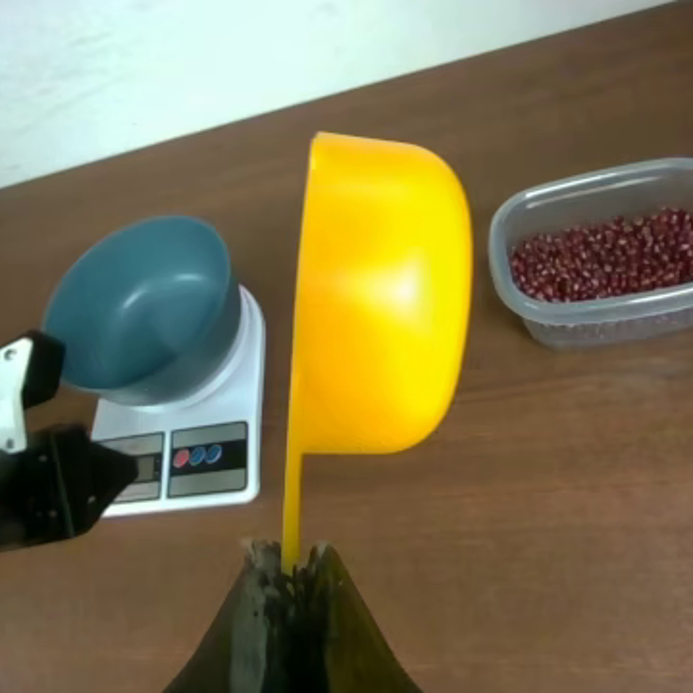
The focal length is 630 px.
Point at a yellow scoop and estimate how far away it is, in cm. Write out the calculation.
Position in the image: (382, 285)
Opposite edges: (293, 352), (458, 365)
Size in the image = √((458 − 293)² + (365 − 352)²) = 166 px
Actual size ≈ 2.7 cm
Depth = focal length × actual size / size in the image = 630 × 2.7 / 166 = 10.2 cm
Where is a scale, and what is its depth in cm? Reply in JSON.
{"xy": [189, 436], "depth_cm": 50.7}
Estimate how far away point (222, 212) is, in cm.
67.7
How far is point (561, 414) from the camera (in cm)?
44.0
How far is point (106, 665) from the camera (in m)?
0.450
